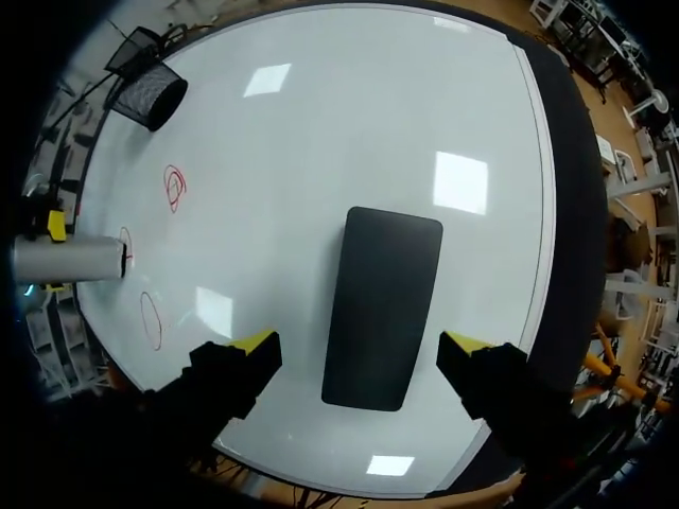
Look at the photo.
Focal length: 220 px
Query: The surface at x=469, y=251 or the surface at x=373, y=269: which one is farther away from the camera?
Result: surface at x=469, y=251
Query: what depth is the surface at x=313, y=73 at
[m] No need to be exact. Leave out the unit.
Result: 0.15
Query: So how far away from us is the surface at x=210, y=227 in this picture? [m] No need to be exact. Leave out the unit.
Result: 0.15
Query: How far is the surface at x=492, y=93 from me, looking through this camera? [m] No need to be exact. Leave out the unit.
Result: 0.13
